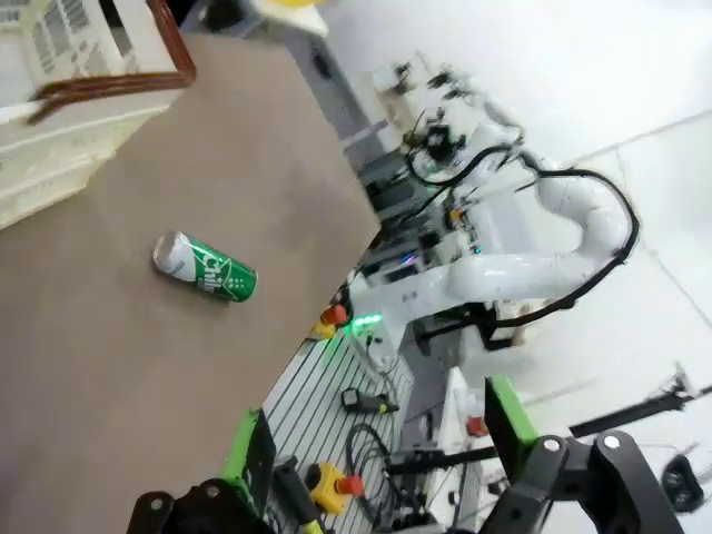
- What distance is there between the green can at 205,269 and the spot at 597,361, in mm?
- Somewhere around 3877 mm.
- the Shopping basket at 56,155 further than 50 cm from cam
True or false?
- false
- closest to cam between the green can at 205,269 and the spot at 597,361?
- Pretty sure it's the green can at 205,269.
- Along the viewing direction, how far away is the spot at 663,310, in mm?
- Approximately 3215 mm.
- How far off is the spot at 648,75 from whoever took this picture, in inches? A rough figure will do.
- About 120 in.
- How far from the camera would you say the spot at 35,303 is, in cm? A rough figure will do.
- About 28 cm.
